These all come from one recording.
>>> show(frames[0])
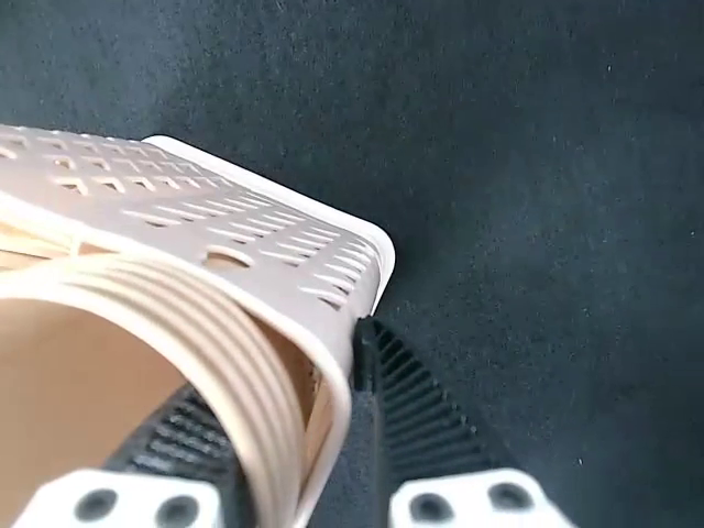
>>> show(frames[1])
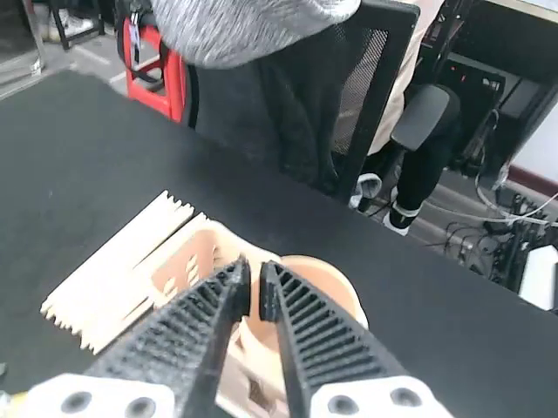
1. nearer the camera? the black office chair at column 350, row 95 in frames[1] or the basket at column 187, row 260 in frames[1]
the basket
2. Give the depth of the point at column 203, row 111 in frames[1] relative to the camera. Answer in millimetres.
820 mm
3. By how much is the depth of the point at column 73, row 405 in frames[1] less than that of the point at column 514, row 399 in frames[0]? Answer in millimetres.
178 mm
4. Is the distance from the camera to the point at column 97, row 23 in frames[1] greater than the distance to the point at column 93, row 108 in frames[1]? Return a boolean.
true
